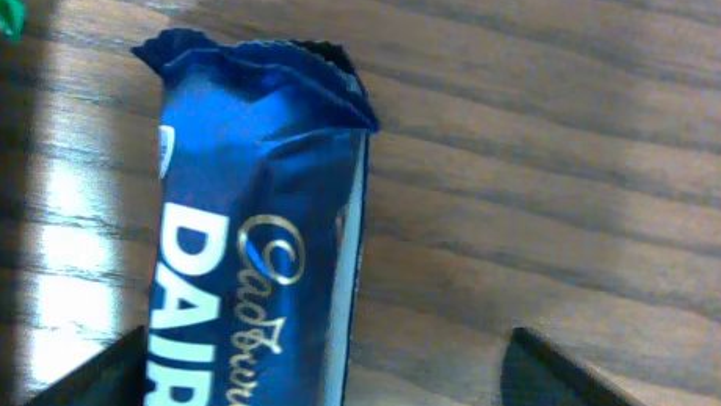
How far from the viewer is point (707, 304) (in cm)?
11.0

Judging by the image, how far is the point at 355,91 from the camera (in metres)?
0.068

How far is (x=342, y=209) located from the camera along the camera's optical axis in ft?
0.248

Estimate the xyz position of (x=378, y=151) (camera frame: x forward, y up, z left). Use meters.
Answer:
(0.093, 0.009, -0.003)

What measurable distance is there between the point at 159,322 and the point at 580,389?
0.058 metres

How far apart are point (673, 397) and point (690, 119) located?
6.0 centimetres

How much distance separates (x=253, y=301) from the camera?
0.229 feet

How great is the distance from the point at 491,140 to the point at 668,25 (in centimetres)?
3.8

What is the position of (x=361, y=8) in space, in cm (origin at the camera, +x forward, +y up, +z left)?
(8.6, 3.4, 0.0)

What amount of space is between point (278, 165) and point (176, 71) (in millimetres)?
21

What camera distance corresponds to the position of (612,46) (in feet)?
0.308

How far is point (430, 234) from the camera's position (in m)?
0.098

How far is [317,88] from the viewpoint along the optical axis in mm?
66

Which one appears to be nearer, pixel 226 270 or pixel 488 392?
pixel 226 270

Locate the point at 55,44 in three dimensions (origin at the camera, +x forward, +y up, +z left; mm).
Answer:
(81, 27, 51)

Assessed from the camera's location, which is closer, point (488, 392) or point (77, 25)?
point (77, 25)

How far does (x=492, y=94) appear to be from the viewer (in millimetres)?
93

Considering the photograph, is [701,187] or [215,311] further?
[701,187]

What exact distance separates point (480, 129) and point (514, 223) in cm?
2.0

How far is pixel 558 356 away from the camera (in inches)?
3.24

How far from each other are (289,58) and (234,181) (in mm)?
18
